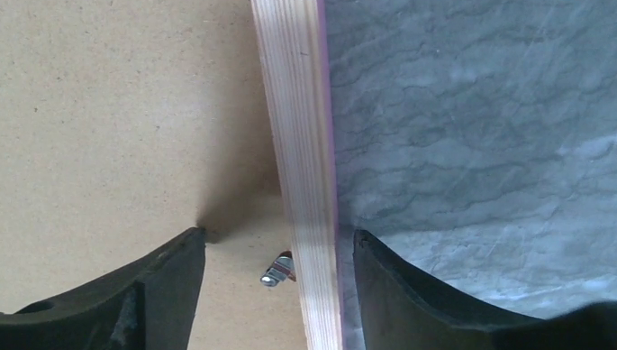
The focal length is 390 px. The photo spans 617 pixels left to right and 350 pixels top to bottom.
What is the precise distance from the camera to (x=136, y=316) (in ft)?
0.264

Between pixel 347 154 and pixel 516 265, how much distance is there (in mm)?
83

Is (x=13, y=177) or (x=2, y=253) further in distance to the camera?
(x=2, y=253)

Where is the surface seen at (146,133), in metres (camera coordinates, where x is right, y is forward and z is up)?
(-0.058, 0.137, 0.015)

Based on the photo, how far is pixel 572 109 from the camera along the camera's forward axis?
0.382ft

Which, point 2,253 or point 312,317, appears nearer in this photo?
point 312,317

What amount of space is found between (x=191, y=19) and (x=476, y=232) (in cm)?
12.2

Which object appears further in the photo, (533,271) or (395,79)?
(533,271)

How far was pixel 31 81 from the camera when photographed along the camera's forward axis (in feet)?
0.428

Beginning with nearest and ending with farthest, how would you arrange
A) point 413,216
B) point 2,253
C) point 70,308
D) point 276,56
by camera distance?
point 70,308 → point 276,56 → point 413,216 → point 2,253

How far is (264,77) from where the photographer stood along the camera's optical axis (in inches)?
4.43

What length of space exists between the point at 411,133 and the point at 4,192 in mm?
171

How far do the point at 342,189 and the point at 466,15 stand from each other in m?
0.067

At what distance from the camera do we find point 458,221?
145 mm

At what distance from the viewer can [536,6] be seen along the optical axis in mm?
102

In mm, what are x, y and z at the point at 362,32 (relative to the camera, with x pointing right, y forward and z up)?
(15, 110, 40)

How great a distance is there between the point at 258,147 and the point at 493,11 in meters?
0.079

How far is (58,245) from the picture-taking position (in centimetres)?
18.0

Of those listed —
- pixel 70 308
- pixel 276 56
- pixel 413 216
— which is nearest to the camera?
pixel 70 308

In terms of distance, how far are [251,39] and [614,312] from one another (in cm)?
10.4

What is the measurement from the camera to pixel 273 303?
0.186 m

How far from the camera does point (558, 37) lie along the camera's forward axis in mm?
106

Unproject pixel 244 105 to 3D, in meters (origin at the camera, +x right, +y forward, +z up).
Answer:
(-0.021, 0.126, 0.023)
